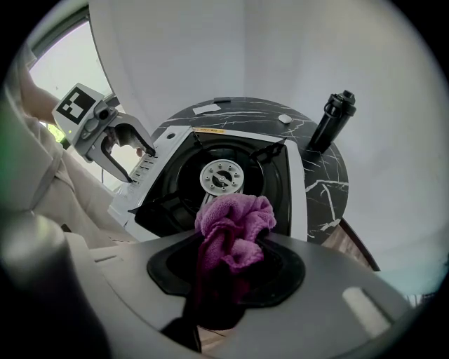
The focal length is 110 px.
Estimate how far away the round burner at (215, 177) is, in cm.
16.8
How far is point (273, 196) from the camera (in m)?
0.14
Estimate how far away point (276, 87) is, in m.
0.64
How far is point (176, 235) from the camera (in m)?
0.08
